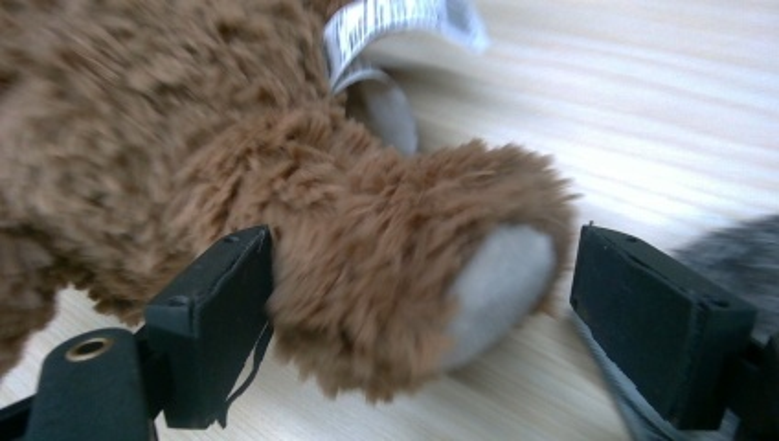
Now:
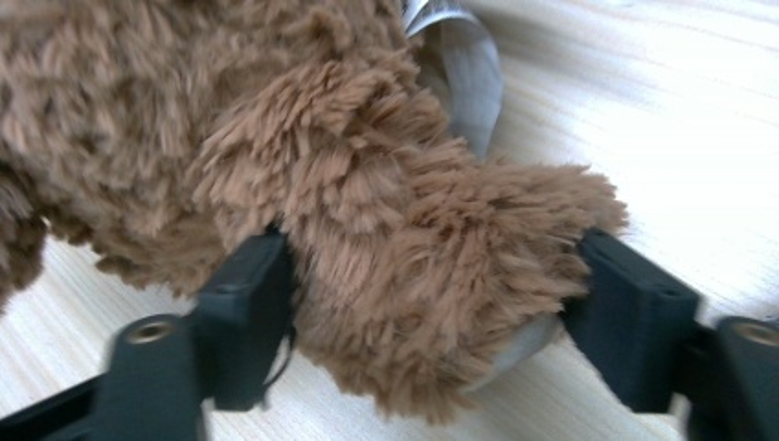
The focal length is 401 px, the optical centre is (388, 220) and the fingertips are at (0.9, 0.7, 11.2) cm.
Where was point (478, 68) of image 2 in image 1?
[395, 111]
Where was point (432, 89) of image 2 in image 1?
[356, 119]
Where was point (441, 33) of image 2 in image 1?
[364, 89]
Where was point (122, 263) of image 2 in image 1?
[117, 303]
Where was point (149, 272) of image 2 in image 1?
[142, 307]
